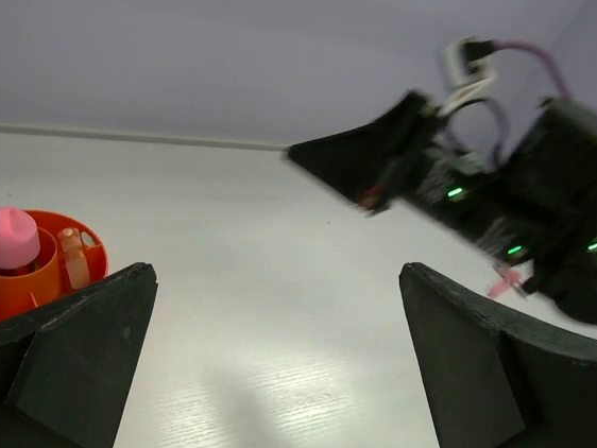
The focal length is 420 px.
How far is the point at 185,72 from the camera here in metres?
0.677

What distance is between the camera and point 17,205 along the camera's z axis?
0.523m

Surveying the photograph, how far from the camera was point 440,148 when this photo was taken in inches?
12.03

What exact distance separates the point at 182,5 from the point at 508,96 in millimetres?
739

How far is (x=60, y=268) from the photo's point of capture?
38.0 centimetres

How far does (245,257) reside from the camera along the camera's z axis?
1.927ft

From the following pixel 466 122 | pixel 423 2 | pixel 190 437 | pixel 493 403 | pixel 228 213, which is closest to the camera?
pixel 493 403

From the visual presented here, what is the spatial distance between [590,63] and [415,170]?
0.757 m

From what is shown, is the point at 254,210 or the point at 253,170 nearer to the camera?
the point at 254,210

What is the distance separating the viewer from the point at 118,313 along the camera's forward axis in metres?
0.119

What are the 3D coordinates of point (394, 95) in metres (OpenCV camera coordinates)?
(0.196, -0.263, 0.848)

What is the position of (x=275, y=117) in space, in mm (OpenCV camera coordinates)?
(-44, -204, 796)

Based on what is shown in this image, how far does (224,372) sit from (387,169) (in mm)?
295

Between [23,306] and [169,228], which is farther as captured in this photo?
[169,228]

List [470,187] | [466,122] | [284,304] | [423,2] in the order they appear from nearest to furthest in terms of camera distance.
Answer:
1. [470,187]
2. [284,304]
3. [423,2]
4. [466,122]

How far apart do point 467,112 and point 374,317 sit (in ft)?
1.989

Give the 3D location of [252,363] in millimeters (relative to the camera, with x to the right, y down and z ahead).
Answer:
(-53, 161, 478)

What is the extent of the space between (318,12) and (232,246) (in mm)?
407

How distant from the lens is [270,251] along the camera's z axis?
2.007 feet

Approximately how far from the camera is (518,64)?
2.921ft

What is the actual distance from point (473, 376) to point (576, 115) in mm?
226

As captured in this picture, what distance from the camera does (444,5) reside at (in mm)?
738

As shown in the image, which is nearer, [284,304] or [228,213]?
[284,304]
